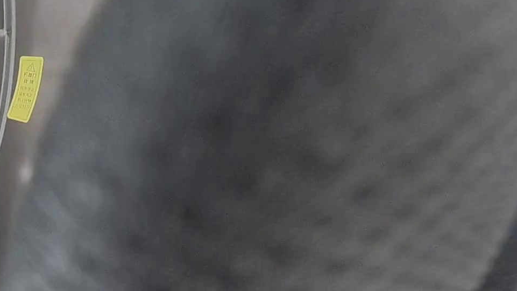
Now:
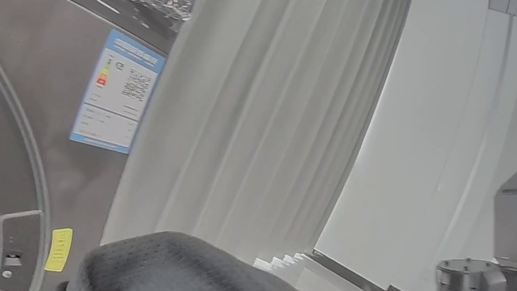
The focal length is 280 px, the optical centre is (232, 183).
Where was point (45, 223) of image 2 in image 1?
[10, 49]
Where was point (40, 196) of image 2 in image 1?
[6, 9]
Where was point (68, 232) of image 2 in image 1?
[38, 62]
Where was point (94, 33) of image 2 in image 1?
out of view
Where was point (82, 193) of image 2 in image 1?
[61, 9]
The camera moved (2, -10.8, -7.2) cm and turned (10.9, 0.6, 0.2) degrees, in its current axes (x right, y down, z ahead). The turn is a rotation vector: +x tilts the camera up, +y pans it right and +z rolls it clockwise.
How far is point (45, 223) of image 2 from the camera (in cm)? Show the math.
Same point in image 1: (10, 49)
Lens distortion: too large to triangulate
Depth: about 24.8 cm
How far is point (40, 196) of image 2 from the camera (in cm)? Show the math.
Same point in image 1: (6, 9)
Lens distortion: too large to triangulate
Depth: about 23.7 cm
